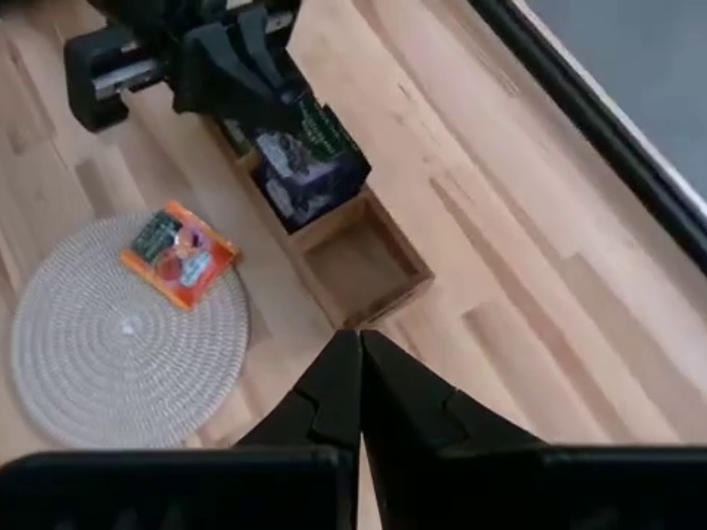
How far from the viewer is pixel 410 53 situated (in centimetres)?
45.5

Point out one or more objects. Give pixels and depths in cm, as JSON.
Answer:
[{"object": "dark tea sachet", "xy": [310, 159], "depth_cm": 33.6}]

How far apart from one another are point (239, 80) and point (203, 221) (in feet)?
0.522

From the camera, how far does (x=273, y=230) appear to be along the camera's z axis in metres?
0.398

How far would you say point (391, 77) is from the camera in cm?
44.8

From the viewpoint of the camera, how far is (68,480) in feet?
0.108

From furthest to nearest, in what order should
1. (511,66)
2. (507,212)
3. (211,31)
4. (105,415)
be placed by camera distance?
(511,66) > (507,212) > (105,415) > (211,31)

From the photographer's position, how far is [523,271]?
397 mm

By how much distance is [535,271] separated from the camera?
0.398 meters

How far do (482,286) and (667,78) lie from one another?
1.420 m

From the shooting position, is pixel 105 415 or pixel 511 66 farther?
pixel 511 66

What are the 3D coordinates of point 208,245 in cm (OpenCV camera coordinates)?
(-12.0, -1.7, 38.8)

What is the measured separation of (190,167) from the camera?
0.420m

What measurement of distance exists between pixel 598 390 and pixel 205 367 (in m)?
0.300

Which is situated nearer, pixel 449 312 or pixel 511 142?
pixel 449 312

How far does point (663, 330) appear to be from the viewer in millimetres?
386

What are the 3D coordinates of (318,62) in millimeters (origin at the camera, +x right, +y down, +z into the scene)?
(-34, -192, 451)

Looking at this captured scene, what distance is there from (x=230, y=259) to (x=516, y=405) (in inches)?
9.81
